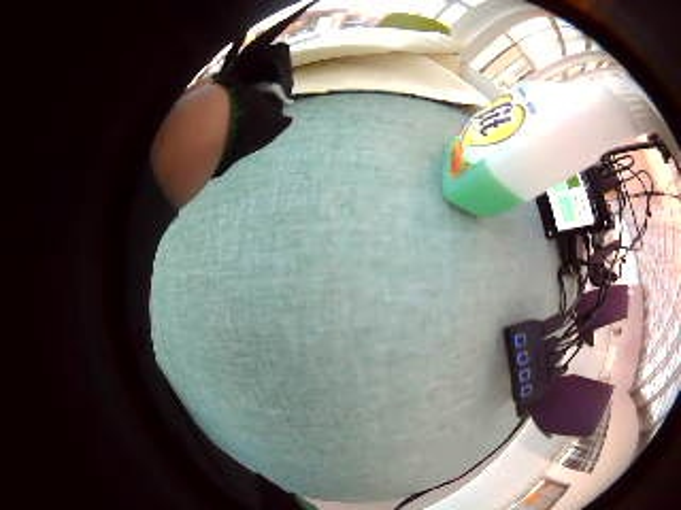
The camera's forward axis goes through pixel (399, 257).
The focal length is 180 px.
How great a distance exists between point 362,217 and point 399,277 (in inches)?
1.83

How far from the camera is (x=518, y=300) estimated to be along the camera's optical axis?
15.5 centimetres

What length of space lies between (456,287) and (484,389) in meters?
0.121

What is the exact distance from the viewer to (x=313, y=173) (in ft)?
0.346

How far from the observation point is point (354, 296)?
0.347 feet

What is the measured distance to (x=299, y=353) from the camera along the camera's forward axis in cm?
8.9

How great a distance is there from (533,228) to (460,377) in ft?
0.633

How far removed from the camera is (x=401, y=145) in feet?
0.423

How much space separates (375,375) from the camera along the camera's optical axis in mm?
102

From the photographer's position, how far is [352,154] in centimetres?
11.5

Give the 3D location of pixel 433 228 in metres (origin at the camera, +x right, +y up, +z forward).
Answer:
(0.025, 0.022, 0.128)

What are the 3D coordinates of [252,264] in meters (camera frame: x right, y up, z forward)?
(-0.095, -0.005, 0.087)

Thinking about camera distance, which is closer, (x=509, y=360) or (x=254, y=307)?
(x=254, y=307)

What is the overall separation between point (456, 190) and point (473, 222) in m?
0.039

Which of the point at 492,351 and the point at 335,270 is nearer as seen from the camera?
the point at 335,270

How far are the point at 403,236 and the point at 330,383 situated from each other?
4.52 inches

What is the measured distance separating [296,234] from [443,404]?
0.181 meters

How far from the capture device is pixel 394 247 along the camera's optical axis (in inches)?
4.62

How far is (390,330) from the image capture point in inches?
4.34

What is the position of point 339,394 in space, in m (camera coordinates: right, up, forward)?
(-0.042, -0.096, 0.092)
